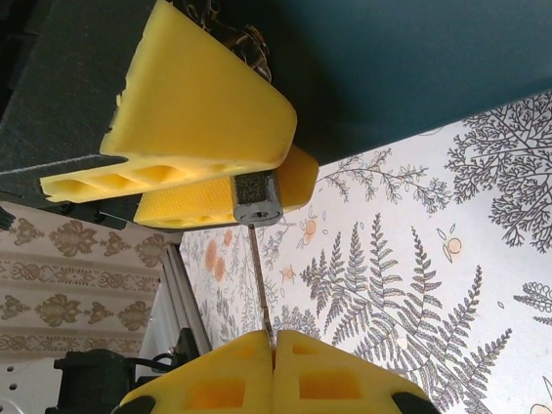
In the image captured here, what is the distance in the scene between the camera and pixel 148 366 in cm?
41.6

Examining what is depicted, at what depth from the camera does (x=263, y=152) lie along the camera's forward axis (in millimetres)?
89

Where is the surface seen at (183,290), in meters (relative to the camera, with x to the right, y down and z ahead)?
(-0.138, 0.124, 0.564)

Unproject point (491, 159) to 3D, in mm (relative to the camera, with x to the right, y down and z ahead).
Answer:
(99, -22, 175)

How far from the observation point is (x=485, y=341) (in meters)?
0.163

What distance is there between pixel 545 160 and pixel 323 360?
13.7 centimetres

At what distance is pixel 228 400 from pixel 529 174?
0.502 ft

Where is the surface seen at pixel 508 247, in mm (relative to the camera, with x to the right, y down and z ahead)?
(98, 17, 161)

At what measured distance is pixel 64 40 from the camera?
75 millimetres

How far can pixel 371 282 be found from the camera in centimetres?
22.8

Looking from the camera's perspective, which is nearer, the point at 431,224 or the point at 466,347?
the point at 466,347

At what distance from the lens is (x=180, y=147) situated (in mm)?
78

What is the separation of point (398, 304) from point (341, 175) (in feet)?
0.333

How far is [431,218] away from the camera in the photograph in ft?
0.651

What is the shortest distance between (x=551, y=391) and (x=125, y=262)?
2.135ft

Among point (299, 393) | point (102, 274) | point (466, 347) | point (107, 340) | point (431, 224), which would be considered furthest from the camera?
point (107, 340)

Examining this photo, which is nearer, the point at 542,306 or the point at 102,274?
the point at 542,306

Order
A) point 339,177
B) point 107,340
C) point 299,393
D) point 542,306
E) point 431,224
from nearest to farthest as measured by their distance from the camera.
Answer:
point 299,393, point 542,306, point 431,224, point 339,177, point 107,340

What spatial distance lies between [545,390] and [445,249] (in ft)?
0.222

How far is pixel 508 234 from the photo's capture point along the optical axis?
0.162m

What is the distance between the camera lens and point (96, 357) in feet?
1.268

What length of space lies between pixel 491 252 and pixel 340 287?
10.5cm

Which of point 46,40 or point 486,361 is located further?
point 486,361
